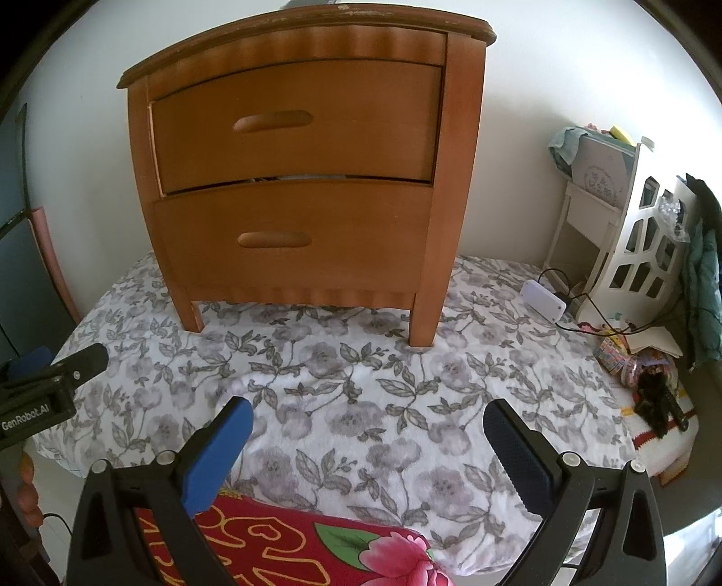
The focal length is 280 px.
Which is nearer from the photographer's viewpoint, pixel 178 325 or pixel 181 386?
pixel 181 386

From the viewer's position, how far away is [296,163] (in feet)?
0.941

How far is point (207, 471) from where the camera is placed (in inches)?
2.82

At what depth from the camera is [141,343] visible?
42.2 centimetres

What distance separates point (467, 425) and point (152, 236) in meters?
0.556

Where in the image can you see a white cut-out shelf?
[632,253]

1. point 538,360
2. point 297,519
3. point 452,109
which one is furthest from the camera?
point 538,360

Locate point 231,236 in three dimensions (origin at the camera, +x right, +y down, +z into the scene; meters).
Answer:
(-0.182, -0.110, 0.338)

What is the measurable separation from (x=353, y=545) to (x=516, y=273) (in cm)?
72.7

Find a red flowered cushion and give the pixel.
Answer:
(293, 555)

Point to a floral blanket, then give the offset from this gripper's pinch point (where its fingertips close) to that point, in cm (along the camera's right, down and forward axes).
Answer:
[361,406], offset (-0.6, 8.7, 24.7)

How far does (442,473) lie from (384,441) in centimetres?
8.8

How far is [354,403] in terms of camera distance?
38.0 cm

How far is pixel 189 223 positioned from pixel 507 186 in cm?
71.3

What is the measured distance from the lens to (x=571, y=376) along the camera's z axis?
1.342 ft

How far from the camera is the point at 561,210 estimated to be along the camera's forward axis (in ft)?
2.022

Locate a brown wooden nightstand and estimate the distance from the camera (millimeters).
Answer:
(293, 180), 296 millimeters

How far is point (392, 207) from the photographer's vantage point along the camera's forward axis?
31.3 cm

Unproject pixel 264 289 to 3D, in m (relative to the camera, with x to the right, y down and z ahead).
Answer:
(-0.152, -0.043, 0.401)

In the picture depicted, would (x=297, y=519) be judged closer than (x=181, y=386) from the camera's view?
Yes

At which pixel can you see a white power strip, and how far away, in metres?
(544, 300), 0.527 metres

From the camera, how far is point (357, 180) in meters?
0.297
